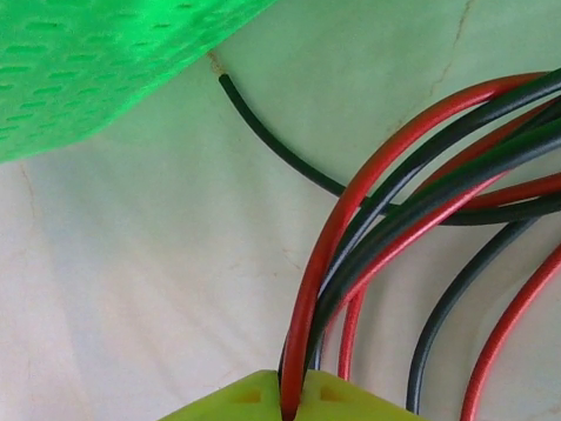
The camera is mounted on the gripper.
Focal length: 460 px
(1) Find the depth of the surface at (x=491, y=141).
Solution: 0.081 meters
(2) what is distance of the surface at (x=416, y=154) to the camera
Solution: 0.084 meters
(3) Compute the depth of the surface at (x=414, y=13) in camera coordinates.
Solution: 0.105 meters
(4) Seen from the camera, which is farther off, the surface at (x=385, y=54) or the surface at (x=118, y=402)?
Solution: the surface at (x=118, y=402)
